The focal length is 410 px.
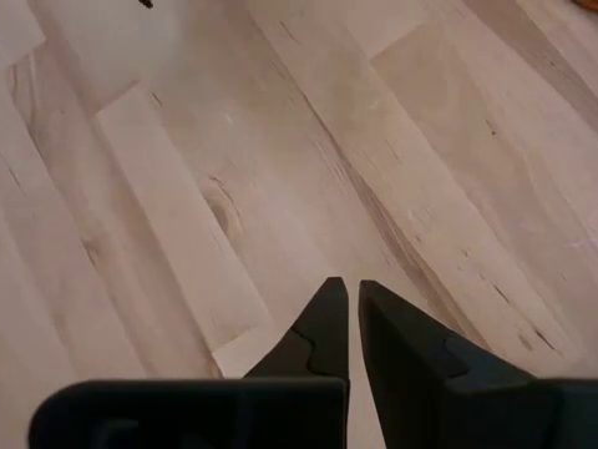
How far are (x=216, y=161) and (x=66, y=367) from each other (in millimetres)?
176

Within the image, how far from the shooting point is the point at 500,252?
23.7 cm

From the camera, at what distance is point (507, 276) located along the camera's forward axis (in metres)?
0.235

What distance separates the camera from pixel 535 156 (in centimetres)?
24.0

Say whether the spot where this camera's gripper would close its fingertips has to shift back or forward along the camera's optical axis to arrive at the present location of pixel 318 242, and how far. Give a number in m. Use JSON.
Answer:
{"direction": "forward", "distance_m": 0.148}

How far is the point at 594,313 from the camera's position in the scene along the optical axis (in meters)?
0.224

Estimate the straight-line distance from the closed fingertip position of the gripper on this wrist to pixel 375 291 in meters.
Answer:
0.011

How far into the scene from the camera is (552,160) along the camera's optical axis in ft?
0.780

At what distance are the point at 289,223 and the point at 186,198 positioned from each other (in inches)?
2.94

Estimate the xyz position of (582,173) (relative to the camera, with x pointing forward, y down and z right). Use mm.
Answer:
(234, -30, 167)

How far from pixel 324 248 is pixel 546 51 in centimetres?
18.4

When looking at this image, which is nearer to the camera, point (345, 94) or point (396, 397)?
point (396, 397)

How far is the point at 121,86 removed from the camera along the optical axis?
0.297 m

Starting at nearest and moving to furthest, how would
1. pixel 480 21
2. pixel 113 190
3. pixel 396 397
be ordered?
pixel 396 397 → pixel 480 21 → pixel 113 190

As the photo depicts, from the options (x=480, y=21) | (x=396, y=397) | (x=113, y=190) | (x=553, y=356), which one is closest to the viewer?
(x=396, y=397)

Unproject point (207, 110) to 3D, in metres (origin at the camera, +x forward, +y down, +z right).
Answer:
(0.282, -0.079, -0.064)

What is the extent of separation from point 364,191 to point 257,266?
84mm

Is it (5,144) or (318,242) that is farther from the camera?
(5,144)

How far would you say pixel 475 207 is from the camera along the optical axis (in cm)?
24.2

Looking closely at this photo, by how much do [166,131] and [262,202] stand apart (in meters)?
0.088

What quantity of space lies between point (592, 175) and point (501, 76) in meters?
0.080

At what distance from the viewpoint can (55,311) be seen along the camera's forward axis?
0.936ft

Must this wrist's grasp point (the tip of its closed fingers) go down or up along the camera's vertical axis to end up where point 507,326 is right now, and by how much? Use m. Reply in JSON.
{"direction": "down", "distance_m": 0.040}

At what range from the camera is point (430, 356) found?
0.064 meters

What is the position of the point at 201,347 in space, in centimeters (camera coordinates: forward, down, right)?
(26.3, 8.0, -6.4)

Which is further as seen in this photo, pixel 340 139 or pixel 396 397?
pixel 340 139

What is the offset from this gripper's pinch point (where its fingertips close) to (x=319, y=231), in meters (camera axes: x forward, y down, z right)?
(0.149, -0.015, 0.001)
